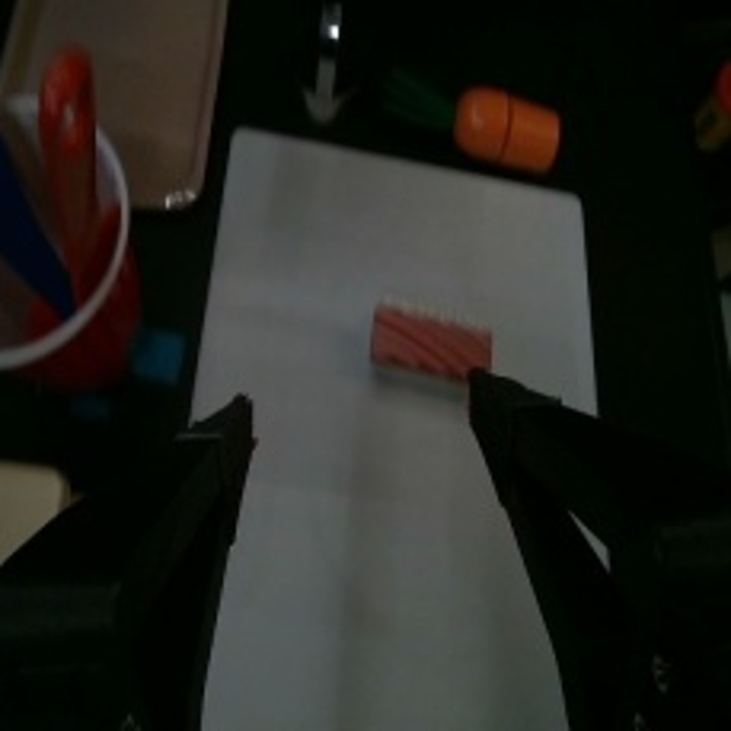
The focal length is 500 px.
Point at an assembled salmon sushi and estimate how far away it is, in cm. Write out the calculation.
Position in the image: (426, 343)
Opposite edges: (373, 332), (491, 360)
Span in the image = √((491 − 373)² + (360 − 332)²) = 121 px
True span ≈ 7.3 cm
Depth = focal length × true span ÷ span in the image = 500 × 7.3 ÷ 121 = 30.2 cm
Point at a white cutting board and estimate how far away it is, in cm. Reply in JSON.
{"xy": [327, 585], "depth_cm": 29.4}
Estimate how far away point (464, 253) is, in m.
0.35
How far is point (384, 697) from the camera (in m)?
0.28
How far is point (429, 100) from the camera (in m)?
0.36
